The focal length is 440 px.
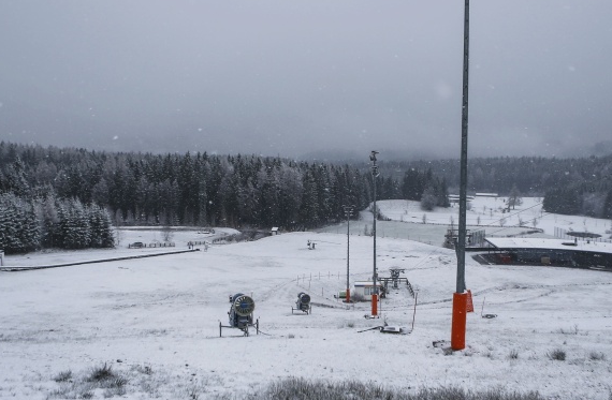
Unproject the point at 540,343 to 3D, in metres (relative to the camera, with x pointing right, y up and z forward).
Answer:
(8.58, -5.26, 16.69)

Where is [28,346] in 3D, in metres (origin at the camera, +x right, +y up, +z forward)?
(-10.81, -5.71, 17.21)

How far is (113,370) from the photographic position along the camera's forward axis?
40.8 feet

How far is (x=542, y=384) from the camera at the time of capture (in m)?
11.2

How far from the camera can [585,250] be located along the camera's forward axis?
60.6 meters

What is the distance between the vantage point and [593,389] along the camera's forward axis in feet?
35.3

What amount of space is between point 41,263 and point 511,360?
5551 cm

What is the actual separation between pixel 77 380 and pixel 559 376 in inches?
486

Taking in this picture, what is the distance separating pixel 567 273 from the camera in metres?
53.5

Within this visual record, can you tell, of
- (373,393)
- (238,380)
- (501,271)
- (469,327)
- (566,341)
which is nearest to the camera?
(373,393)

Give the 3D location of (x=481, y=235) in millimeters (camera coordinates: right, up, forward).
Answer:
(31476, -6308, 80959)

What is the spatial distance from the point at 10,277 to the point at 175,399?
140 ft

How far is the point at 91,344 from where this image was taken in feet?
58.4

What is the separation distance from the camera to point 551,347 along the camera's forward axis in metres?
15.7

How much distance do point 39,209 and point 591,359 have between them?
253ft

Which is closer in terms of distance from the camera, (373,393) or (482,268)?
(373,393)

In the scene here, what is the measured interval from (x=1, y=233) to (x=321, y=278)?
48.1m

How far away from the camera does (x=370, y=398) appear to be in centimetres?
949

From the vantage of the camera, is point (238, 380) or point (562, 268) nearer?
point (238, 380)

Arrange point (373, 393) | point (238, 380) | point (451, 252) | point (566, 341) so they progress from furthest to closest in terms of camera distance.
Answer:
point (451, 252) > point (566, 341) > point (238, 380) > point (373, 393)

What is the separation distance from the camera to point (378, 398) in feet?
31.3

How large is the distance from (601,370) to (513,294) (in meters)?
29.7

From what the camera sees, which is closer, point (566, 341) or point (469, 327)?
point (566, 341)
